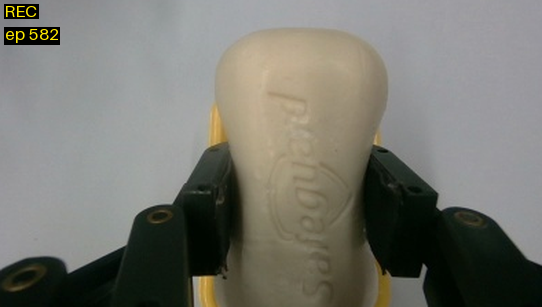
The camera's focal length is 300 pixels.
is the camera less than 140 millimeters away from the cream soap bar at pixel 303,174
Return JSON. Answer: {"estimate": true}
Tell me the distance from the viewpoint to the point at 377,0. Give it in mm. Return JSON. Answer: {"estimate_mm": 232}
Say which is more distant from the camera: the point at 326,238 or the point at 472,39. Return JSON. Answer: {"estimate": "point at 472,39"}
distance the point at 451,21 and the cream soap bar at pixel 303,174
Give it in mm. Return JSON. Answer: {"estimate_mm": 239}
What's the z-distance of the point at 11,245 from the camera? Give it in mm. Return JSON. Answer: {"estimate_mm": 169}
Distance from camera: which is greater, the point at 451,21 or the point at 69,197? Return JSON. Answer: {"estimate": "point at 451,21"}
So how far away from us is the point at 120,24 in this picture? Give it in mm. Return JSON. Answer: {"estimate_mm": 207}
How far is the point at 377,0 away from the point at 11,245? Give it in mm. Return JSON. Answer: {"estimate_mm": 296}
